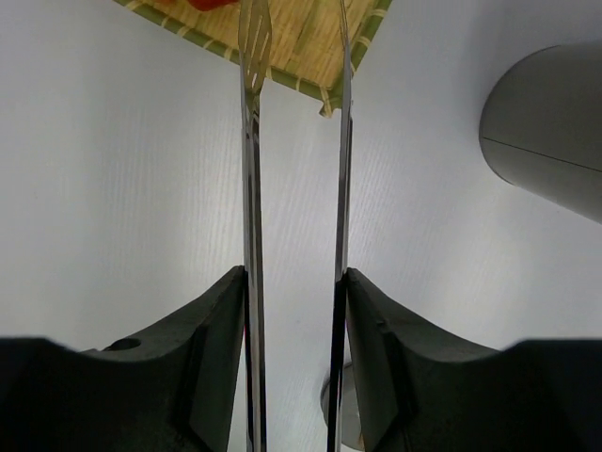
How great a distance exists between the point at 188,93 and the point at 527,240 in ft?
1.000

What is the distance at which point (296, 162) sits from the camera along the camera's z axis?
0.961ft

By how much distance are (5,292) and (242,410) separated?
10.03 inches

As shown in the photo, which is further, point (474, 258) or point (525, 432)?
point (474, 258)

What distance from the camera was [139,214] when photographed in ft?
1.016

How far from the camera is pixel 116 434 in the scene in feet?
0.170

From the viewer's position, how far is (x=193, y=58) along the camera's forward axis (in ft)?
0.872

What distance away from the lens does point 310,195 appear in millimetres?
302

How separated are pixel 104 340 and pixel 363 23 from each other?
0.360m

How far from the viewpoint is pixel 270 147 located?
0.947 ft

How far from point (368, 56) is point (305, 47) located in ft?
0.154

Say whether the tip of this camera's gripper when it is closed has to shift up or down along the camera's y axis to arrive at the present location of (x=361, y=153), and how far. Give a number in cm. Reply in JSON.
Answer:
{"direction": "up", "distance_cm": 7.9}

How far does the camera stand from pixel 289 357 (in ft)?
1.185

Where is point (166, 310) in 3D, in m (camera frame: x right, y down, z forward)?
(-0.127, 0.076, 0.343)

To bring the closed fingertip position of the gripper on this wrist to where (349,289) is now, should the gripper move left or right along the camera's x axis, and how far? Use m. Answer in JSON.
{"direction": "right", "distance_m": 0.020}

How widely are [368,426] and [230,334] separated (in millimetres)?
48

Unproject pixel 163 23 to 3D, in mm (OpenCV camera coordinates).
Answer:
(-96, -141, 249)

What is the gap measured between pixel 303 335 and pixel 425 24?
0.914 ft

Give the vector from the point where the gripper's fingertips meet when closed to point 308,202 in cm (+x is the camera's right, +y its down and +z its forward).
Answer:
(0.6, -4.1, 15.6)

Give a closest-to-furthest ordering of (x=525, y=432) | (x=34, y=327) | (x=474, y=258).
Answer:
(x=525, y=432), (x=474, y=258), (x=34, y=327)

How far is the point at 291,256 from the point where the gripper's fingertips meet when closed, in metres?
0.173

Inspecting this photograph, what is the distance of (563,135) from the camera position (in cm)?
19.2

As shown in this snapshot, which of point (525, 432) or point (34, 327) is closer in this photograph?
point (525, 432)

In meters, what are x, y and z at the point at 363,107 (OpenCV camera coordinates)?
(0.046, -0.092, 0.278)

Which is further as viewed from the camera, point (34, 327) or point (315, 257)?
point (34, 327)

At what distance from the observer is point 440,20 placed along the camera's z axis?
256mm

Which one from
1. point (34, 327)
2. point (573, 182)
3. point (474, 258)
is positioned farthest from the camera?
point (34, 327)
